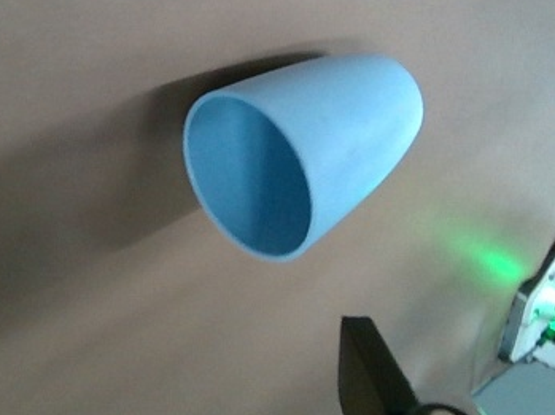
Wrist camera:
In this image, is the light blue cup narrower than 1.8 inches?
no
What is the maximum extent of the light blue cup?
about 4 inches
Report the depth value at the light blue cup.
about 12 inches
